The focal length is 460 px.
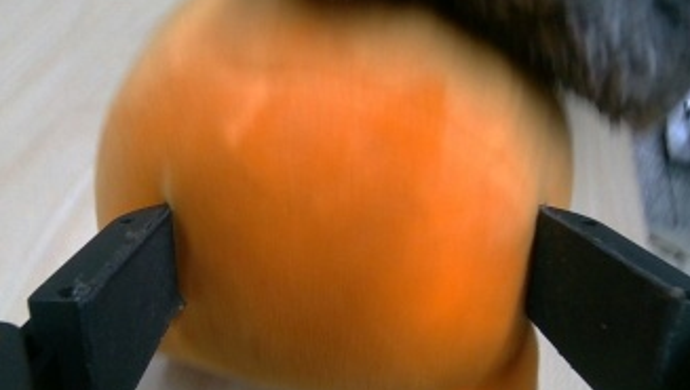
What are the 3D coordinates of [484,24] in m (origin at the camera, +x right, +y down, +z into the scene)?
(0.024, -0.030, 0.082)

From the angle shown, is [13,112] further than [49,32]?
No

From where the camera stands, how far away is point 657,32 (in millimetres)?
84

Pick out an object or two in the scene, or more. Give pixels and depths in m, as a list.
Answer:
- orange plush ball [336,190]: 0.074 m

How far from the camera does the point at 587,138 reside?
0.229 meters

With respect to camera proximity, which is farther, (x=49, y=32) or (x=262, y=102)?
(x=49, y=32)

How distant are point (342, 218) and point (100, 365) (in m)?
0.042

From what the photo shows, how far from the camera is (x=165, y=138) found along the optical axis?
0.268 feet

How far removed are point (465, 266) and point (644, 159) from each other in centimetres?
136.7

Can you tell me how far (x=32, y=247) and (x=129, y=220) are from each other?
110mm

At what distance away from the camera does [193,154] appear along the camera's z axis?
0.079 m

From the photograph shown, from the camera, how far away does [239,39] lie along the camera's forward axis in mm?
80

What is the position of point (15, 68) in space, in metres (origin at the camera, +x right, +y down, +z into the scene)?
(-0.162, -0.063, 0.213)

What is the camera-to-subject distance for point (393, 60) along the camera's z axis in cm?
7.6

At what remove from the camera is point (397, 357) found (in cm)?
8.1

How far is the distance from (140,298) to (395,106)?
5.2 centimetres

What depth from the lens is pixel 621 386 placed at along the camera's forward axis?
73 millimetres

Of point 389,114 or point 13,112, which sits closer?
point 389,114
